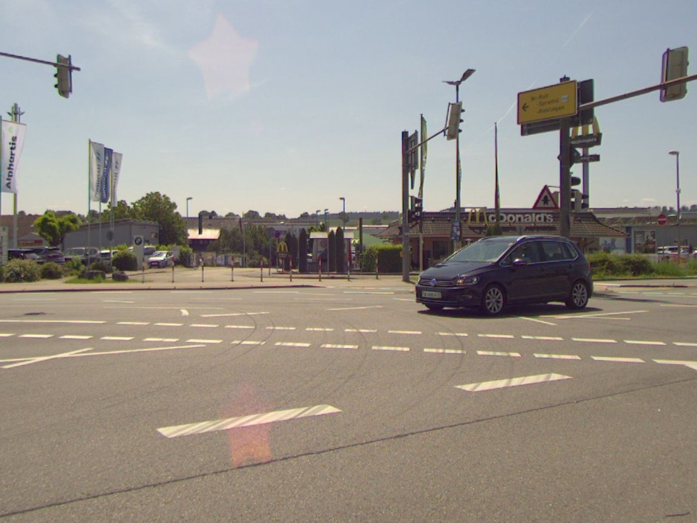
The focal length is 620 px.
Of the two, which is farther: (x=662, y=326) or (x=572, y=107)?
(x=572, y=107)

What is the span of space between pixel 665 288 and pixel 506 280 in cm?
790

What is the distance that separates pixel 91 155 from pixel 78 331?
3150cm

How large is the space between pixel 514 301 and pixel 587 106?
8692mm

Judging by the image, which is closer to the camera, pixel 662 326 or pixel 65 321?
pixel 65 321

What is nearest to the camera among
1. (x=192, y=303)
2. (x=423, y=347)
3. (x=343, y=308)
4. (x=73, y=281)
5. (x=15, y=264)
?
(x=423, y=347)

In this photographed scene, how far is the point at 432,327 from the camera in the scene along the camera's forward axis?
10.3 m

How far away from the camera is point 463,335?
9.34 metres

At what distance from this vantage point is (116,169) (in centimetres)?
4156

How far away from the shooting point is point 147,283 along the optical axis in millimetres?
23540

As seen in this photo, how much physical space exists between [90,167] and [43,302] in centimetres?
2535

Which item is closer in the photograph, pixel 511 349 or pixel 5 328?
pixel 511 349

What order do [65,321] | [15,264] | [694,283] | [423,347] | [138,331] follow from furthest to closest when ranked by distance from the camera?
[15,264], [694,283], [65,321], [138,331], [423,347]

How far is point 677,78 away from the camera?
1743 centimetres

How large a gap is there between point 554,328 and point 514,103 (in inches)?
483

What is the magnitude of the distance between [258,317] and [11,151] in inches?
1012

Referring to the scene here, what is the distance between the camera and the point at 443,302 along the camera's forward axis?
14.2 meters

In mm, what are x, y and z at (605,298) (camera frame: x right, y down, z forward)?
(5947, 810, 15737)

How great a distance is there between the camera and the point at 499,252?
15387mm

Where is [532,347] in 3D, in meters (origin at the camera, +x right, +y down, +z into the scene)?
(2.29, 1.03, 8.41)

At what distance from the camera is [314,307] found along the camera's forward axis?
12.9m

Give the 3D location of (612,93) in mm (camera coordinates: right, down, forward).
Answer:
(7253, -4530, 18343)

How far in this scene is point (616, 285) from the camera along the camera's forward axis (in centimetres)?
2007
